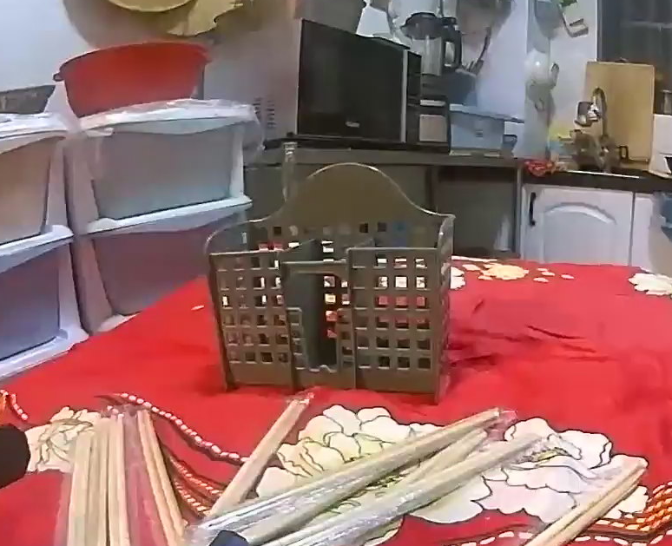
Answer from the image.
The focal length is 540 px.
How far does the camera sit from the spot at 493,82 (cm)? No need to be exact.
216 cm
Verify: the spot at 96,300 has smaller depth from the camera than the spot at 266,445. Return a boolean.
false
between the spot at 83,154 and the spot at 407,416 which is further from camera
the spot at 83,154
From the camera, how far is the spot at 583,245 (cm)? No need to be exact.
179 cm
Tell me the distance between the camera and the spot at 662,267. Report lengths in cm. No need to be exact.
161 cm
